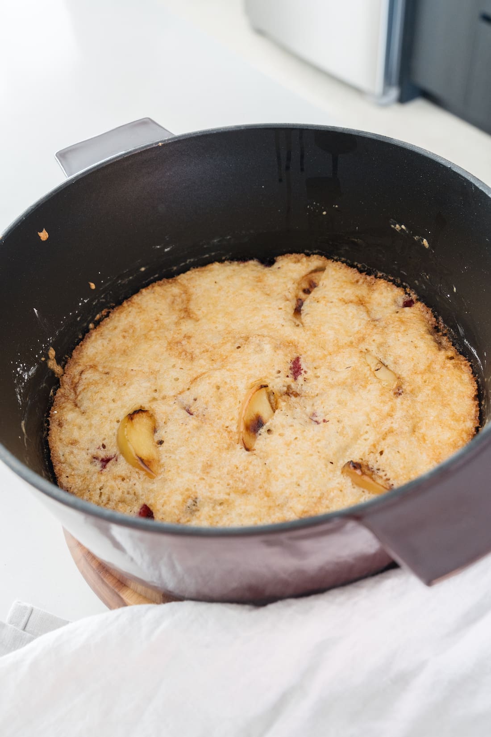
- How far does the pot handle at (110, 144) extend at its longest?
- At full length, the pot handle at (110, 144) measures close to 6.9cm.
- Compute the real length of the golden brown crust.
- The longest measurement of the golden brown crust is around 24.3cm.
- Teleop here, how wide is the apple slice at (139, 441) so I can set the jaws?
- The width across the apple slice at (139, 441) works out to 2.1cm.
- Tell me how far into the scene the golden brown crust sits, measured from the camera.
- Seen from the camera, the golden brown crust lies at a depth of 59.6cm.
